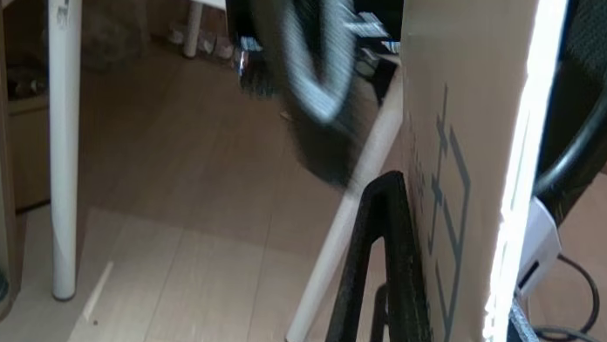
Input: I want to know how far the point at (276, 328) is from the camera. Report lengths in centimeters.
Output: 119.2 cm
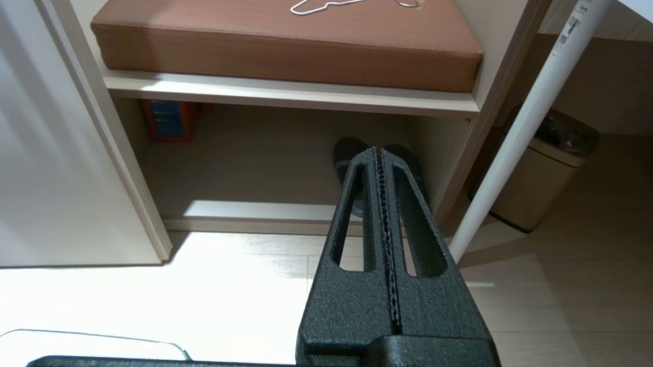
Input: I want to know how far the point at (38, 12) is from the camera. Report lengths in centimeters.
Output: 45.4 cm
